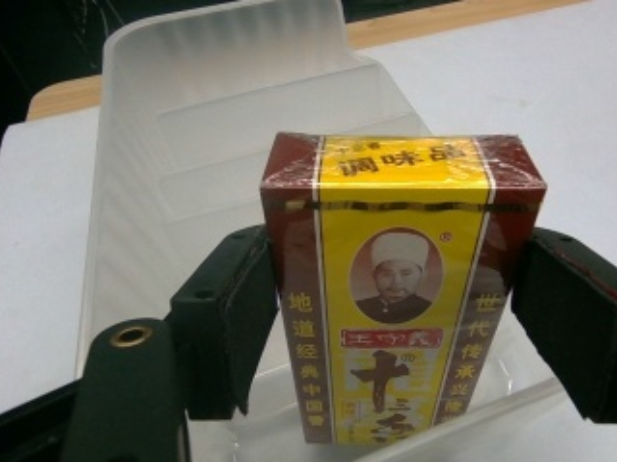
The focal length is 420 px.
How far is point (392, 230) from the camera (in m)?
0.086
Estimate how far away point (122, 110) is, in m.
0.185
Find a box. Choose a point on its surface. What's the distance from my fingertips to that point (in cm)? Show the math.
Where the fingertips would meet: pixel (390, 259), depth ≈ 11.4 cm
Box: pixel (402, 212), depth ≈ 8.4 cm
Forward = object depth − fingertip depth = 8.4 − 11.4 = -3.0 cm
Right of the fingertips ≈ 0.0 cm
Down from the fingertips ≈ -1.1 cm
Distance = √(forward² + right² + down²) = √((-3.0)² + 0.0² + (-1.1)²) = 3.2 cm
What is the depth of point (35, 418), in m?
0.060
